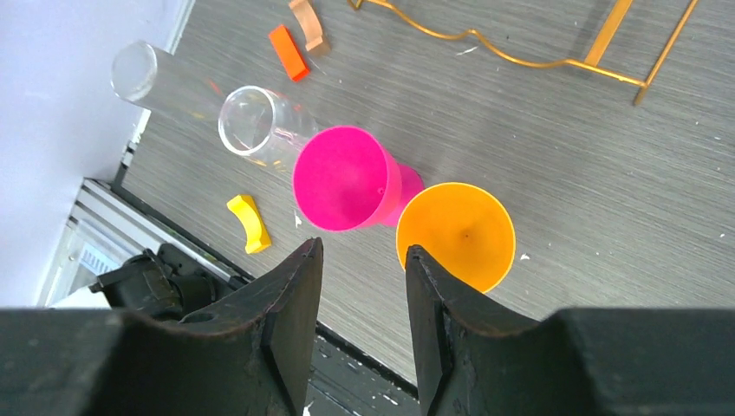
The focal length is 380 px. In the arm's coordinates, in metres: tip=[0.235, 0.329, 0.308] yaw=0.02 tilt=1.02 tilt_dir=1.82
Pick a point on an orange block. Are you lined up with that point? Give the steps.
Orange block: at (282, 41)
Going straight down, the gripper lands at: (458, 248)
Error right in the picture ≈ -0.222 m
Error up in the picture ≈ 0.273 m
Picture right, in the arm's axes = (cos(yaw), sin(yaw)) = (cos(0.02), sin(0.02)) = (1.000, 0.020)
Picture up, in the arm's axes = (-sin(yaw), cos(yaw)) = (-0.020, 1.000)
Move = error right × picture right + error up × picture up = -0.222 × (1.000, 0.020) + 0.273 × (-0.020, 1.000) = (-0.227, 0.269) m
Goal = tip + move = (0.235, 0.329) + (-0.227, 0.269) = (0.008, 0.598) m
Length of the move = √((-0.227)² + 0.269²) = 0.352 m
Lined up (within 0.02 m)? 0.352 ≥ 0.02, so no
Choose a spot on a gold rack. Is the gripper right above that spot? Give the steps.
Gold rack: at (588, 64)
Going straight down, the gripper lands at: (458, 248)
Error right in the picture ≈ 0.128 m
Error up in the picture ≈ 0.168 m
Picture right, in the arm's axes = (cos(yaw), sin(yaw)) = (cos(0.02), sin(0.02)) = (1.000, 0.020)
Picture up, in the arm's axes = (-sin(yaw), cos(yaw)) = (-0.020, 1.000)
Move = error right × picture right + error up × picture up = 0.128 × (1.000, 0.020) + 0.168 × (-0.020, 1.000) = (0.125, 0.171) m
Goal = tip + move = (0.235, 0.329) + (0.125, 0.171) = (0.360, 0.500) m
Length of the move = √(0.125² + 0.171²) = 0.212 m
Lined up (within 0.02 m)? 0.212 ≥ 0.02, so no
